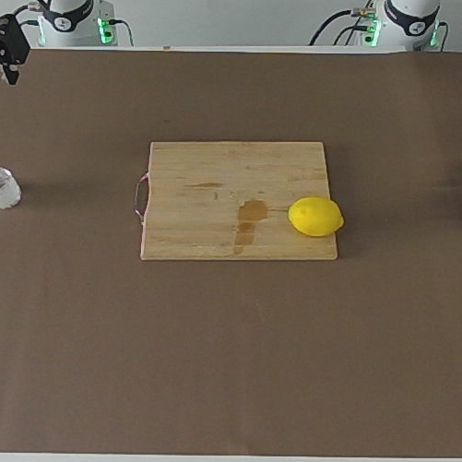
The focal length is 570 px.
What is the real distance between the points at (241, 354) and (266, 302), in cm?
9.4
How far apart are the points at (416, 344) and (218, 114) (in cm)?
55.8
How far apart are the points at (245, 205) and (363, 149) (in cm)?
27.2
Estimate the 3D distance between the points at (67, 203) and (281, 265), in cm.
39.7
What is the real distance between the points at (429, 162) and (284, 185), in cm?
28.8
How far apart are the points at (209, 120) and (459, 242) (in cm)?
51.5
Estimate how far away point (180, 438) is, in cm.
79.3
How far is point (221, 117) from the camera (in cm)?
114.1
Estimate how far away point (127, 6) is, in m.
1.936
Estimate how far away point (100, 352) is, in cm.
86.3
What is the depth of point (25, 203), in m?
1.017
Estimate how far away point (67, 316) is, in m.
0.897
